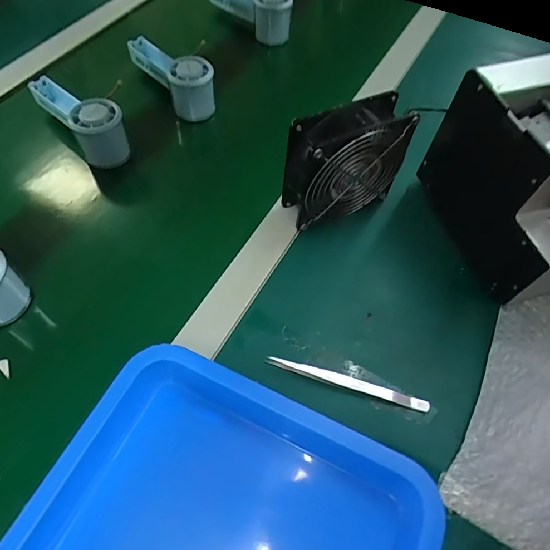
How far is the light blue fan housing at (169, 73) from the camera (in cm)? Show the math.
Edges: (140, 35), (209, 118)
Real size across the view ~ 14.3 cm
Size in pixels = sqrt((209 - 140)**2 + (118 - 35)**2) = 108 px
Focal length ~ 420 px
Depth = focal length * real size / size in pixels = 420 * 14.3 / 108 = 55.6 cm
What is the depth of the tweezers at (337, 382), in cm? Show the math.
Edges: (266, 358), (429, 408)
Real size across the view ~ 14.9 cm
Size in pixels = sqrt((429 - 266)**2 + (408 - 358)**2) = 170 px
Depth = focal length * real size / size in pixels = 420 * 14.9 / 170 = 36.8 cm
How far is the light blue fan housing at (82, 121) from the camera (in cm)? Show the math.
Edges: (44, 75), (121, 165)
Real size across the view ~ 14.4 cm
Size in pixels = sqrt((121 - 44)**2 + (165 - 75)**2) = 118 px
Depth = focal length * real size / size in pixels = 420 * 14.4 / 118 = 51.3 cm
